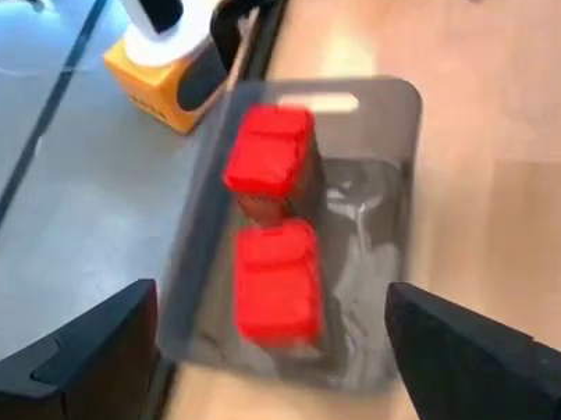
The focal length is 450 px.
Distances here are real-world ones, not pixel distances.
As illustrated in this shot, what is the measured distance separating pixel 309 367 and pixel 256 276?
0.303 feet

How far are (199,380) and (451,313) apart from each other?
26.0 centimetres

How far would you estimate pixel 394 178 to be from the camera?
0.35m

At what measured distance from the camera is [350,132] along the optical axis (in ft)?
1.14

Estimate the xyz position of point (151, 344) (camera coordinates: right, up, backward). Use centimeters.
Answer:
(-2.8, -2.9, -9.5)

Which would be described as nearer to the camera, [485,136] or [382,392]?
[382,392]

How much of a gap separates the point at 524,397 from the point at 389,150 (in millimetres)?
297

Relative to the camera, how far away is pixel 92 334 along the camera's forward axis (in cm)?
7.1

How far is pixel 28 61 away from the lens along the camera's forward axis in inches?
77.52

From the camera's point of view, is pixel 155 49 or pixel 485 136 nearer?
pixel 485 136

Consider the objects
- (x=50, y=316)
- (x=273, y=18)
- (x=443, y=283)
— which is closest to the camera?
(x=443, y=283)

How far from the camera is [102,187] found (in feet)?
5.03

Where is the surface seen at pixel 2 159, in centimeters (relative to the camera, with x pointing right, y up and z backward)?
(-113.8, 21.1, -171.0)

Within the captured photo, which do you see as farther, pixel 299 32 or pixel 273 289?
pixel 299 32

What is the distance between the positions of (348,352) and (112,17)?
2.09m

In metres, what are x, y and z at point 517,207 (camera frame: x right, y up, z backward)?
(0.158, 0.001, -0.328)

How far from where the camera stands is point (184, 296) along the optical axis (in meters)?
0.27

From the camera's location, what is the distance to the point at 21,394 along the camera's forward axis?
0.05 metres

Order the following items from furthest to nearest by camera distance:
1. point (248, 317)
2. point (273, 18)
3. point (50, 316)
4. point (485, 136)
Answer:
point (50, 316) → point (273, 18) → point (485, 136) → point (248, 317)

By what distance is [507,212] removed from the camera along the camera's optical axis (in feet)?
1.08

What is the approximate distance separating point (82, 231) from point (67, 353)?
1.54 meters

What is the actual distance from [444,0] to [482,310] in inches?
11.00

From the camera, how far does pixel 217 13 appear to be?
43.7 centimetres
